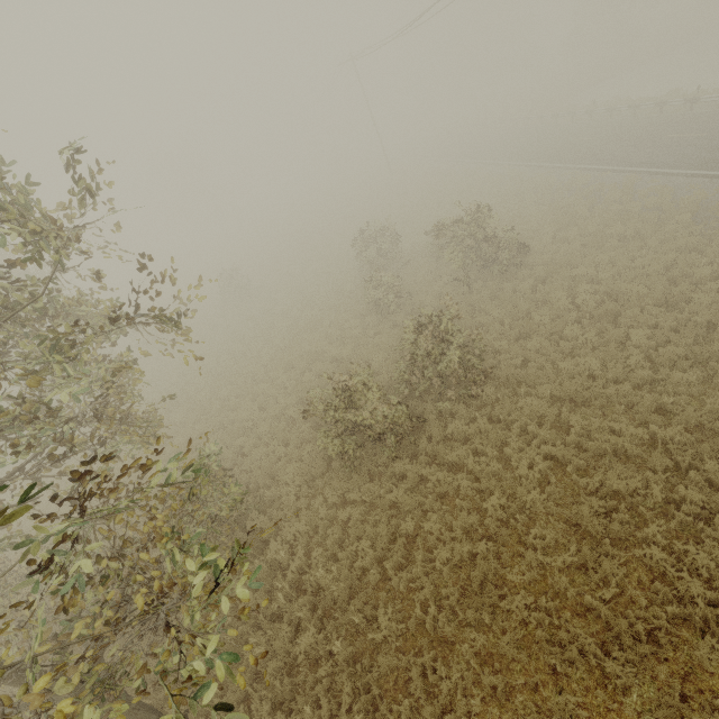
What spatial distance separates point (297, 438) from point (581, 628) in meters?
9.42

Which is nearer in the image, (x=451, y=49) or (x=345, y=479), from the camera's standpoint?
(x=345, y=479)

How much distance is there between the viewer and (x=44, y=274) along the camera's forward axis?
2100cm

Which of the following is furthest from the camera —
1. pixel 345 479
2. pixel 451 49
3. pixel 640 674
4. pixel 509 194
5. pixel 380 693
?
pixel 451 49

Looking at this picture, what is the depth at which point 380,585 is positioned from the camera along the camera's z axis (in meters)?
8.47

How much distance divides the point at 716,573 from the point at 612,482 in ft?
6.48

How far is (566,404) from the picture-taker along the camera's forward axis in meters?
9.98

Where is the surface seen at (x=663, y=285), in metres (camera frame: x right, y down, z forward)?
(10.03, -2.43, 11.87)

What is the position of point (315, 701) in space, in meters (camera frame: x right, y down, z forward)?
(-0.90, 6.92, 7.27)

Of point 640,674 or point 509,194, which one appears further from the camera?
point 509,194

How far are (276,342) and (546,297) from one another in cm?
1350

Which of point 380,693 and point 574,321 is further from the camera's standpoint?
point 574,321

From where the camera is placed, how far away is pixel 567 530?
781 cm

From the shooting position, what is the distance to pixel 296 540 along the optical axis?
1030 cm

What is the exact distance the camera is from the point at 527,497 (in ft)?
27.2

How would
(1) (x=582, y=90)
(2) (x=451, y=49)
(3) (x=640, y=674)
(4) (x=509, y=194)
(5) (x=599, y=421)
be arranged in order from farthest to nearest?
(2) (x=451, y=49) → (1) (x=582, y=90) → (4) (x=509, y=194) → (5) (x=599, y=421) → (3) (x=640, y=674)

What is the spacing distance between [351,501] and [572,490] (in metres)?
5.77

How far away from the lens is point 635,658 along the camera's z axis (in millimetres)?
5875
